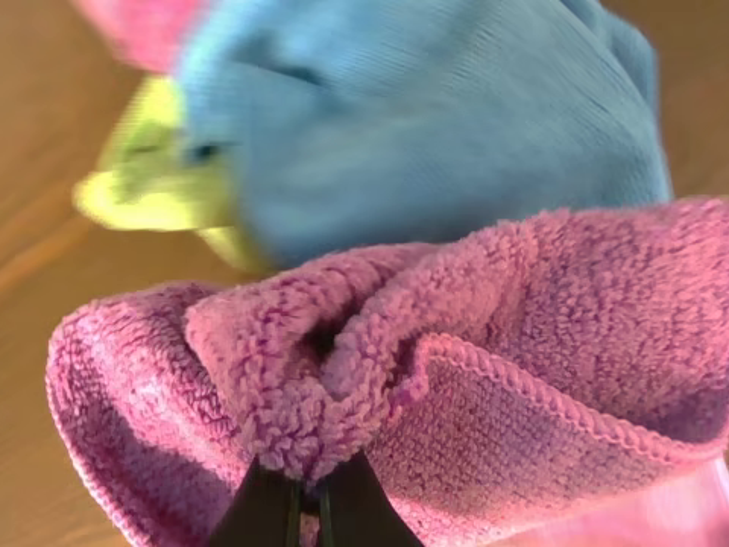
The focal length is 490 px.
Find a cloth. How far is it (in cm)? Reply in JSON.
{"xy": [413, 120], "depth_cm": 16.4}
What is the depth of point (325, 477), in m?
0.070
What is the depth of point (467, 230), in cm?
16.3
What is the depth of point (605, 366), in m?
0.124
